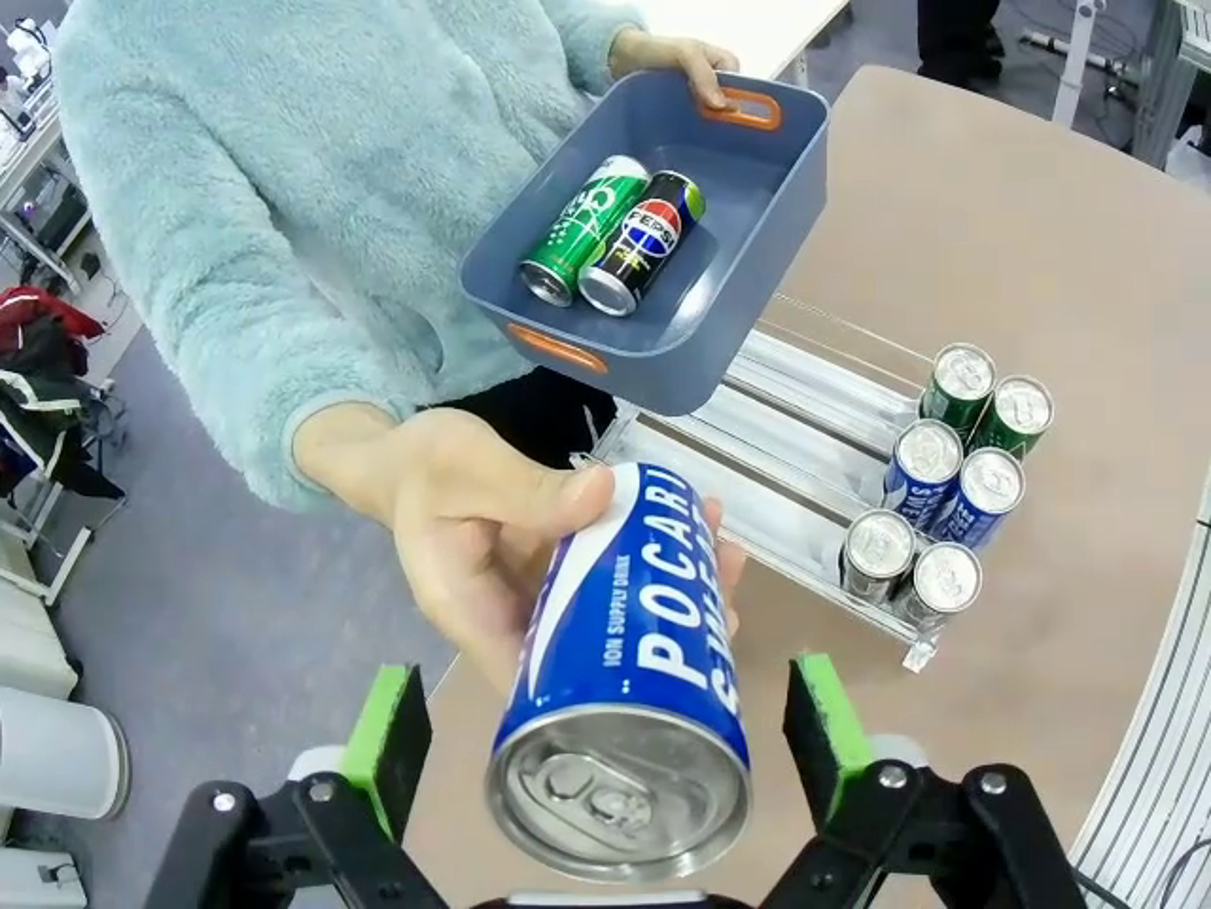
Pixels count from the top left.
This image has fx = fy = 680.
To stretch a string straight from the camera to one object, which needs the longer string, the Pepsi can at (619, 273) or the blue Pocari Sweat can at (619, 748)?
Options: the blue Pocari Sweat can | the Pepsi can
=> the Pepsi can
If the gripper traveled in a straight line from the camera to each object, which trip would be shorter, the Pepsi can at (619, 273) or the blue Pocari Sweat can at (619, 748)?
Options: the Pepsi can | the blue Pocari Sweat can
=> the blue Pocari Sweat can
